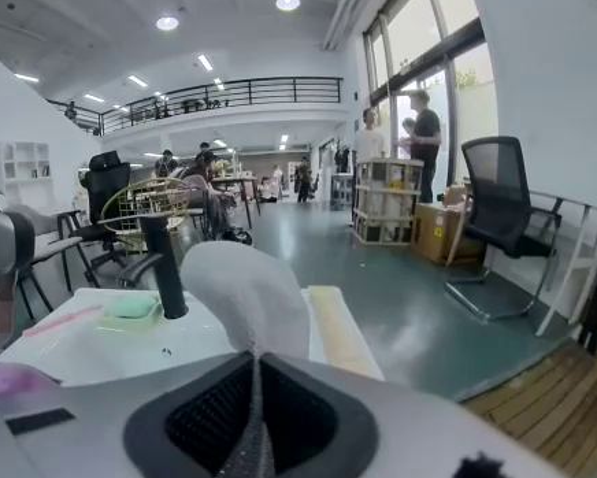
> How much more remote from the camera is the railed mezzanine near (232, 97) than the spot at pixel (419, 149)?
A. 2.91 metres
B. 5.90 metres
A. 2.91 metres
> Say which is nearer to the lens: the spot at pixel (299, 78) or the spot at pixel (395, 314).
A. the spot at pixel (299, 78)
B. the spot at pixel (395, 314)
B. the spot at pixel (395, 314)
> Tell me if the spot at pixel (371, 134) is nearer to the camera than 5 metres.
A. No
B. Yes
B. Yes
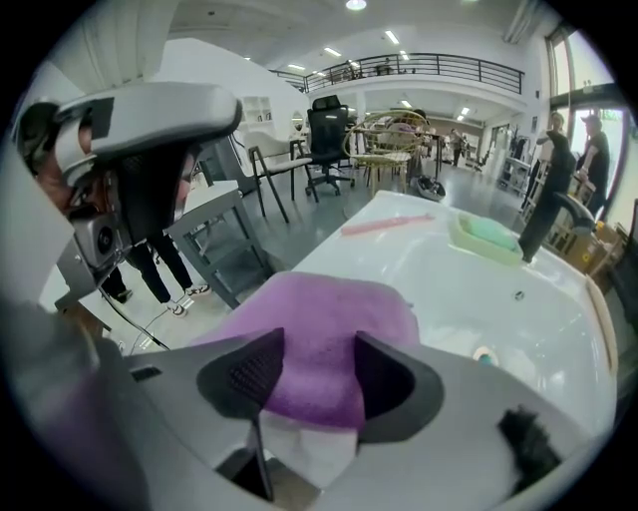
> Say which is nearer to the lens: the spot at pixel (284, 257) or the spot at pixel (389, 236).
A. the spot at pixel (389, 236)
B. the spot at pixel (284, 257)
A. the spot at pixel (389, 236)
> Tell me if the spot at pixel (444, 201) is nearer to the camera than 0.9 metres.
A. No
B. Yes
A. No
